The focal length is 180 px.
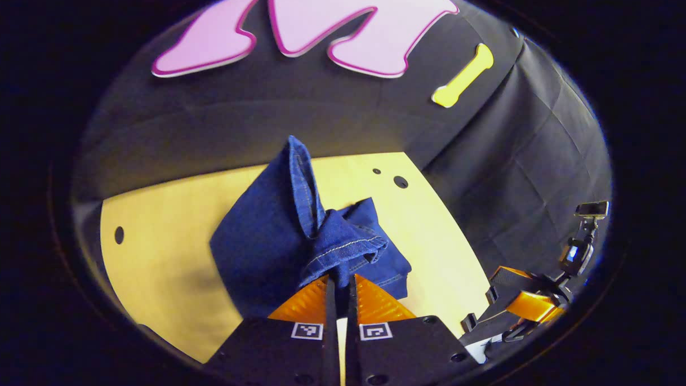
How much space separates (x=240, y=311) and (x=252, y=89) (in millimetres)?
374

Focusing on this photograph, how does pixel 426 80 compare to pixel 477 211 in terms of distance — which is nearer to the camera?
pixel 426 80

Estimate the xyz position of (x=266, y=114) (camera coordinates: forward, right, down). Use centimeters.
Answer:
(22.2, -11.0, -12.9)

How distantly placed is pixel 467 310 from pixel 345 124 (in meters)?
0.643

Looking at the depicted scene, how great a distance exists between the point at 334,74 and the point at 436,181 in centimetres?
77.8

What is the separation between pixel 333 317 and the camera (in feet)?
0.240

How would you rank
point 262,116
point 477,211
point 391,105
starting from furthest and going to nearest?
point 477,211, point 391,105, point 262,116

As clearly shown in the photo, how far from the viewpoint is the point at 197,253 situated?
0.243 metres

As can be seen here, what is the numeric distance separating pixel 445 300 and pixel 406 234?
23.9 centimetres

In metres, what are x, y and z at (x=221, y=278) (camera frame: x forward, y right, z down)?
(0.234, -0.217, 0.172)

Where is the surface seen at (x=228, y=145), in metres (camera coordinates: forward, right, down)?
(0.254, -0.195, -0.094)

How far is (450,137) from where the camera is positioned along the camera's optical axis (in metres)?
0.558

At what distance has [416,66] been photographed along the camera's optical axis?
21.1cm

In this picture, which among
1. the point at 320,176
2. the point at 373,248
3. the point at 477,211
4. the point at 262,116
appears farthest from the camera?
the point at 477,211

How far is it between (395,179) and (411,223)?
0.552 ft

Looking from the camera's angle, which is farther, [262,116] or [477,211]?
[477,211]

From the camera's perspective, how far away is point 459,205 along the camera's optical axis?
75.2 centimetres

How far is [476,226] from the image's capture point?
27.10 inches

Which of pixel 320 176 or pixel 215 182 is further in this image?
pixel 320 176

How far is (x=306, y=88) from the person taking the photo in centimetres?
20.2

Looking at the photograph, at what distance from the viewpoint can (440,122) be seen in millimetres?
431

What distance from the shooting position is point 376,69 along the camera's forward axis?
0.202 meters

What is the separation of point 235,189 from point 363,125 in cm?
31.9
